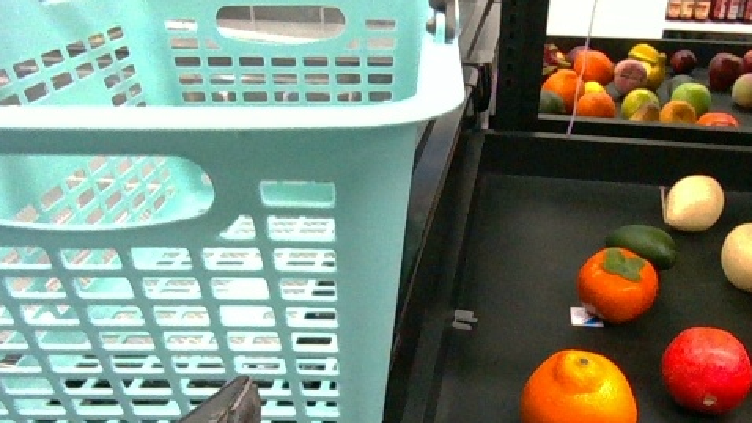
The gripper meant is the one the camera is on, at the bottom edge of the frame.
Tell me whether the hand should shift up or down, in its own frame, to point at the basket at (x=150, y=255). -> down
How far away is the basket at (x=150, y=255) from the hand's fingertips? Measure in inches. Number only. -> 7.7
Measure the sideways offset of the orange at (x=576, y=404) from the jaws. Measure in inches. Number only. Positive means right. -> +3.5
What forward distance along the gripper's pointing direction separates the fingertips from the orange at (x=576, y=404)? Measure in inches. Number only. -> 11.8
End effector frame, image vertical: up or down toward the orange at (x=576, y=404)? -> down
